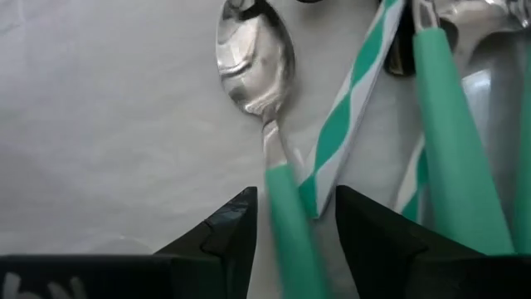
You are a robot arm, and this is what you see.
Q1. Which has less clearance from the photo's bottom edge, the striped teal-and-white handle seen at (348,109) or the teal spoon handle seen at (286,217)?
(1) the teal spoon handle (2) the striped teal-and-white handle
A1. (1) the teal spoon handle

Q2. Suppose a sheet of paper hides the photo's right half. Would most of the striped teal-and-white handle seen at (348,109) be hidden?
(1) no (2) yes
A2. (2) yes

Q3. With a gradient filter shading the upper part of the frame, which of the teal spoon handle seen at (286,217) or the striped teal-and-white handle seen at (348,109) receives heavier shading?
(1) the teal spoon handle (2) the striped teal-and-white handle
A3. (2) the striped teal-and-white handle

